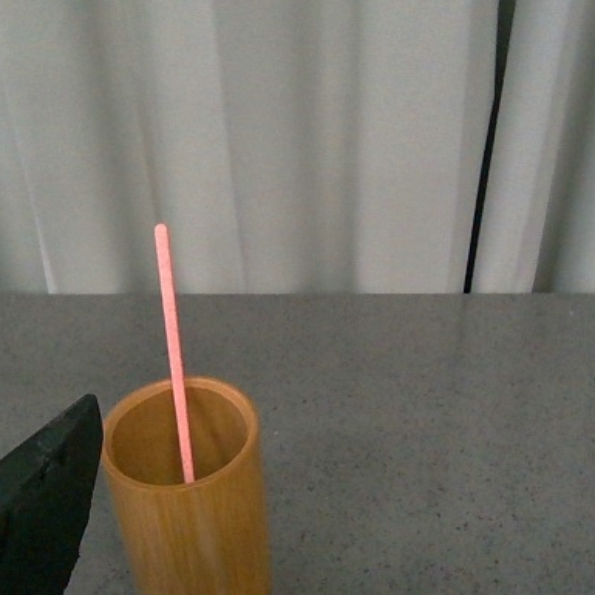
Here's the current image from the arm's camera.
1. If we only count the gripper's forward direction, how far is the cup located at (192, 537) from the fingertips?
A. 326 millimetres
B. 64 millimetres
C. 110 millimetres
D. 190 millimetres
C.
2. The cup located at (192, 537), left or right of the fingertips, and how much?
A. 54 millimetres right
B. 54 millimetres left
B.
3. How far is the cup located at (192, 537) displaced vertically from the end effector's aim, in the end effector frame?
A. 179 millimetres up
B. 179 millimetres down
B.
